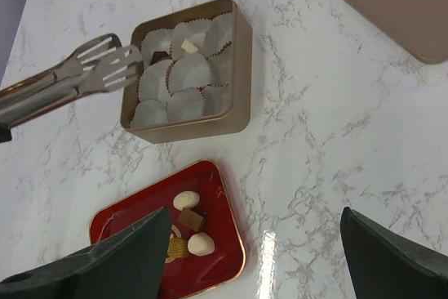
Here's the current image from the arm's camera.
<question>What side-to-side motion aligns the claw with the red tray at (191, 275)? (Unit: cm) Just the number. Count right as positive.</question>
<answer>-9</answer>
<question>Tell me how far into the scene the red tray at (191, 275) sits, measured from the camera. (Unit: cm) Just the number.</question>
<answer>42</answer>
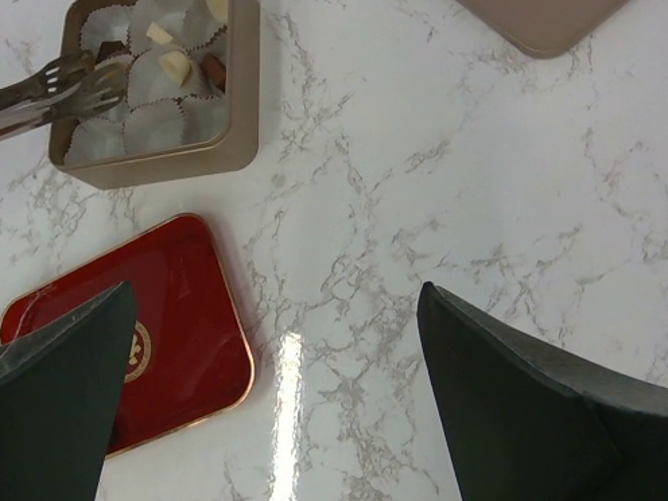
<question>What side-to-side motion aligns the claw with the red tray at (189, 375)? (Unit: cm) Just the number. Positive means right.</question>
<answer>-7</answer>
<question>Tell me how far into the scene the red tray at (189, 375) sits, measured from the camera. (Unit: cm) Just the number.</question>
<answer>43</answer>
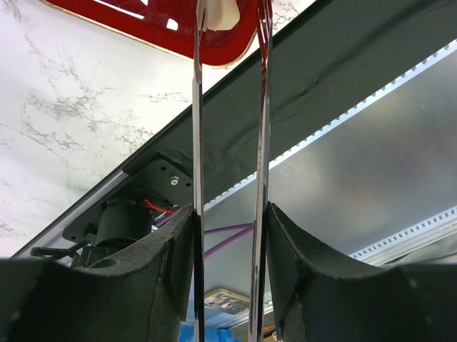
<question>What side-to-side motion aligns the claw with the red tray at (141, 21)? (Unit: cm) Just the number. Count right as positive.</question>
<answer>-7</answer>
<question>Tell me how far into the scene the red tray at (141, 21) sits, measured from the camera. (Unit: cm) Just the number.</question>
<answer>22</answer>
